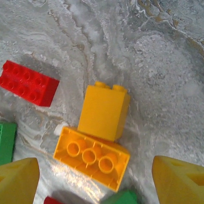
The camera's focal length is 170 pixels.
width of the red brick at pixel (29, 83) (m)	0.031
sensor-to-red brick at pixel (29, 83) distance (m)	0.172
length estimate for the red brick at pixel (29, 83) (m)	0.065
